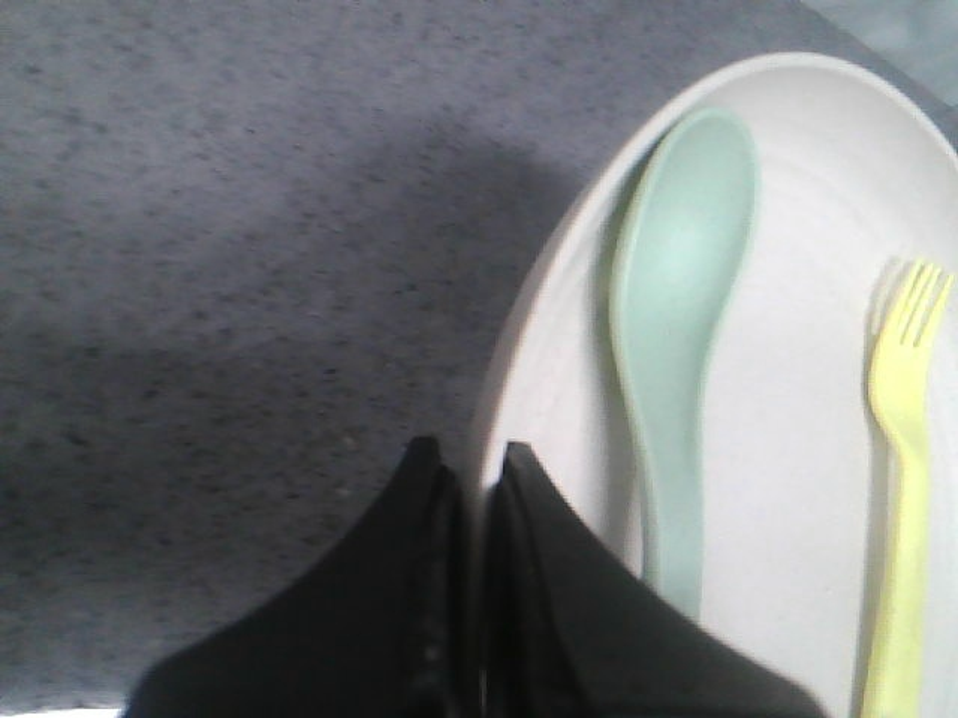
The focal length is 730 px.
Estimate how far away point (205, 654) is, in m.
0.063
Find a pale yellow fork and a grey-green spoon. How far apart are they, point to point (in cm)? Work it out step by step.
Pale yellow fork: at (901, 494), depth ≈ 22.0 cm
Grey-green spoon: at (675, 299), depth ≈ 16.9 cm
Gap in the image plane ≈ 9.8 cm
Depth gap = 22.0 − 16.9 = 5.1 cm
Straight-line distance = √(gap in the image plane² + depth gap²) = √(9.8² + 5.1²) = 11.0 cm
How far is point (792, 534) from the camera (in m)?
0.197
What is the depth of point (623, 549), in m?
0.162
